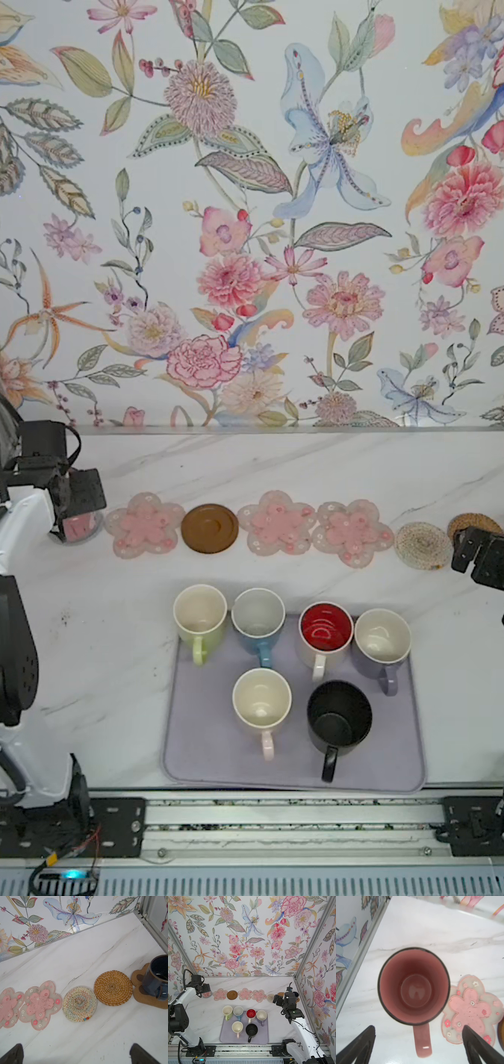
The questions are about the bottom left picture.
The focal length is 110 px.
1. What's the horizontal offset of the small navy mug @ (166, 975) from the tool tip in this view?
8.5 inches right
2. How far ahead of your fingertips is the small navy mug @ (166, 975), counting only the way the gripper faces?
About 6.9 inches
